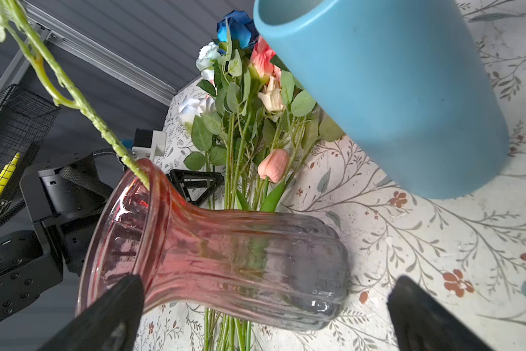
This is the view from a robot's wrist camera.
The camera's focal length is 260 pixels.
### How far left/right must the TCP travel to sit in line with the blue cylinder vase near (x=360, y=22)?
right by 3.4 cm

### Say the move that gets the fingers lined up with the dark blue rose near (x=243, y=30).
left by 4.1 cm; up by 5.9 cm

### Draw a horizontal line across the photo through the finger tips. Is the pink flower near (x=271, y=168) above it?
yes

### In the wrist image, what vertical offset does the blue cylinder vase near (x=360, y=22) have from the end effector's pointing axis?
up by 8.3 cm

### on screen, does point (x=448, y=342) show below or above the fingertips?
below

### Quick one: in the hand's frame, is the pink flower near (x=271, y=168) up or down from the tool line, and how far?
down by 8.9 cm

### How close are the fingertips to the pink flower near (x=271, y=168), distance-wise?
24.4 cm

